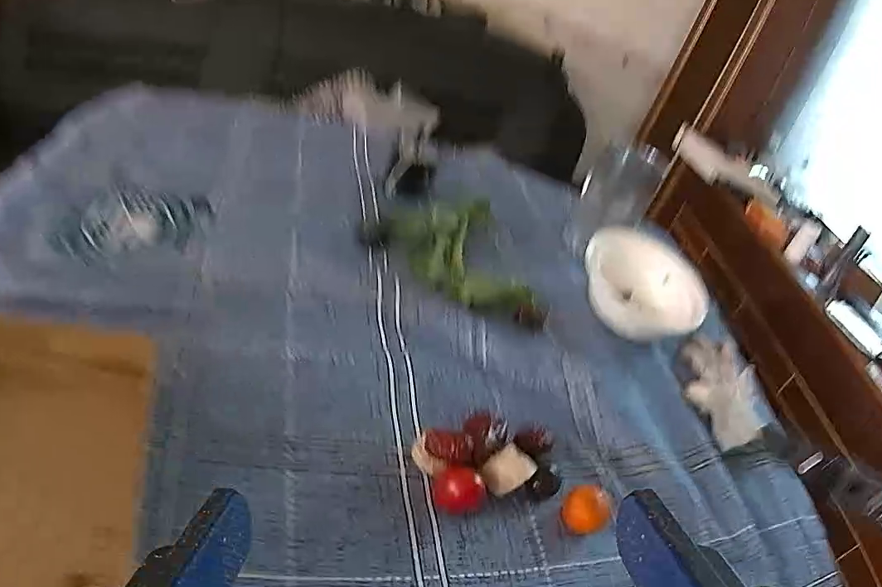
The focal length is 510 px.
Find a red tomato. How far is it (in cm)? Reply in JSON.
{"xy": [458, 489], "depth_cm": 28.8}
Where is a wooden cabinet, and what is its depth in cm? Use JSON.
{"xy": [811, 326], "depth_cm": 67.8}
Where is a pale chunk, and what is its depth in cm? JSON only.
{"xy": [508, 469], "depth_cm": 30.8}
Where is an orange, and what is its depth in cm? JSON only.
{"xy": [584, 510], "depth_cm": 30.9}
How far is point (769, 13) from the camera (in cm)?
82.4
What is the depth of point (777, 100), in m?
0.970
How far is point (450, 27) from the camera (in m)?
1.176
